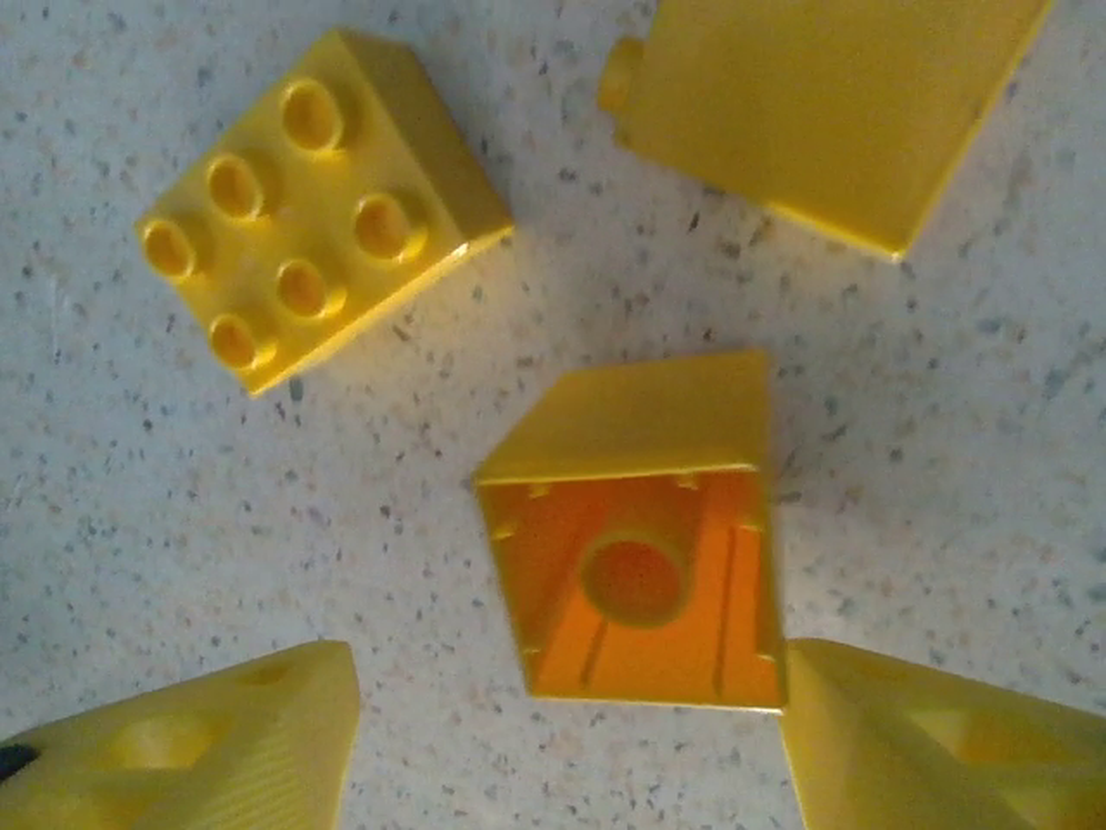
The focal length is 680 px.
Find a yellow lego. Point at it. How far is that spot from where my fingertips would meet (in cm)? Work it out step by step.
Where the fingertips would meet: pixel (565, 673), depth ≈ 9.3 cm
Yellow lego: pixel (343, 194), depth ≈ 9.0 cm
Forward = object depth − fingertip depth = 9.0 − 9.3 = -0.3 cm
Right of the fingertips ≈ -3.0 cm
Down from the fingertips ≈ -6.5 cm
Total distance = √(forward² + right² + down²) = √((-0.3)² + (-3.0)² + (-6.5)²) = 7.2 cm
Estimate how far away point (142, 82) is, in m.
0.115
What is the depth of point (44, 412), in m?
0.153
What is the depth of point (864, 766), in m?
0.068
